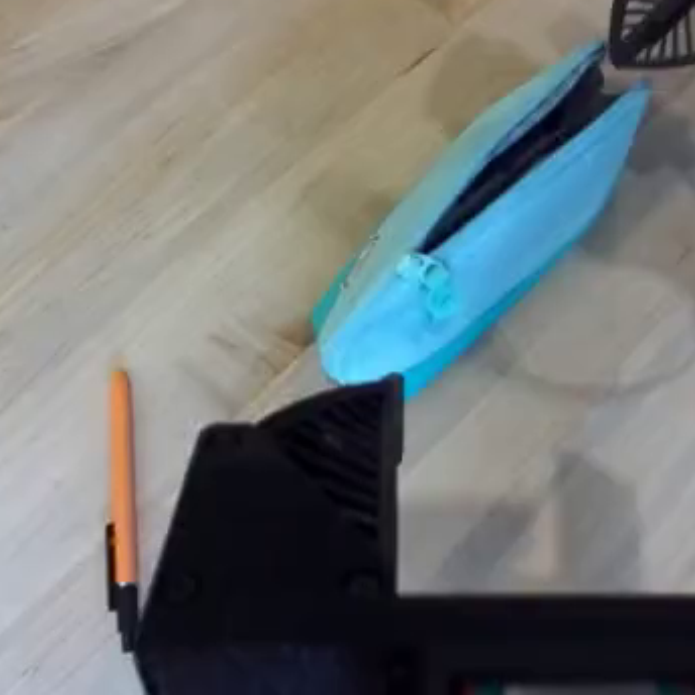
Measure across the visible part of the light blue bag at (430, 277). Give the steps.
Real size ≈ 22.3 cm
Edges: (335, 378), (606, 95)
Size in the image = √((606 - 335)² + (378 - 95)²) = 392 px
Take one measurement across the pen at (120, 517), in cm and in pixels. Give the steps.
Real size ≈ 14.5 cm
Edges: (116, 370), (124, 649)
Size in the image = √((124 - 116)² + (649 - 370)²) = 279 px
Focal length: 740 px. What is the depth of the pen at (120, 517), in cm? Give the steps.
Distance from the camera = focal length · real size / size in the image = 740 · 14.5 / 279 = 38.5 cm
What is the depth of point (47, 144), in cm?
44.9
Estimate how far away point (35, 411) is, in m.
0.41
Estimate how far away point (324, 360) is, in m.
0.39
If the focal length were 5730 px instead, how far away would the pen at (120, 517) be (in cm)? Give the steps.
Distance from the camera = focal length · real size / size in the image = 5730 · 14.5 / 279 = 297.8 cm
